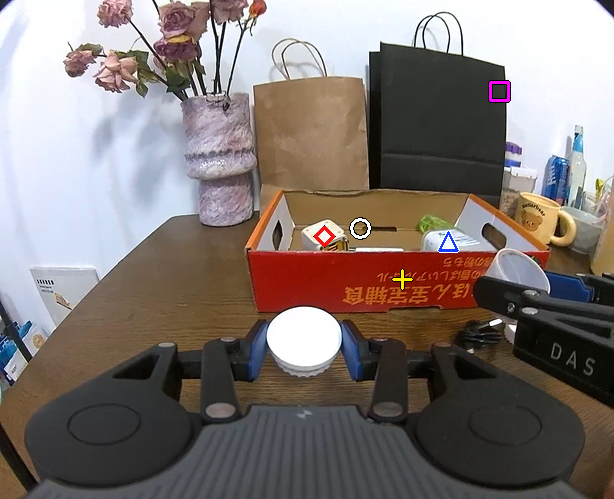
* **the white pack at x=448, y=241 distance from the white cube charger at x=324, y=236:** 15.7 cm
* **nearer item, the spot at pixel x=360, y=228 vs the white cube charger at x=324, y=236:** The white cube charger at x=324, y=236
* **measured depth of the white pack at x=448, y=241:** 32.6 cm
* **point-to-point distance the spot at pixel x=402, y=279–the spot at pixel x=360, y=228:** 23.2 cm
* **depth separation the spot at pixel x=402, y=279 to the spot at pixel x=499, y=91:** 11.6 cm
